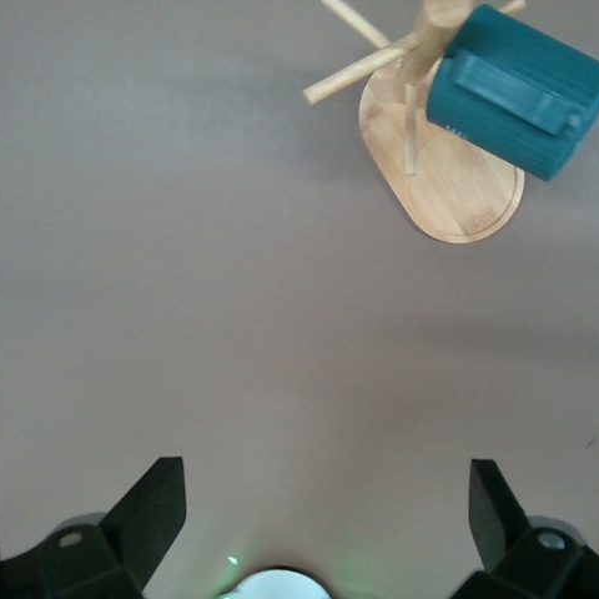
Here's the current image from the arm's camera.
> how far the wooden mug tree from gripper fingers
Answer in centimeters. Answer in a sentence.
I'd put it at 44.0 centimetres.
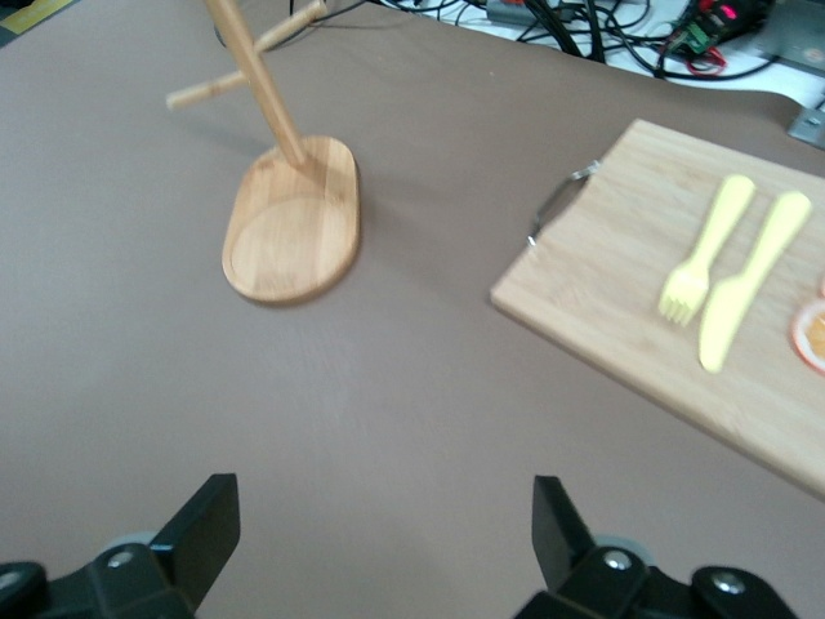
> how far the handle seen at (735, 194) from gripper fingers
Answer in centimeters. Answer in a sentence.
I'd put it at 39.1 centimetres.
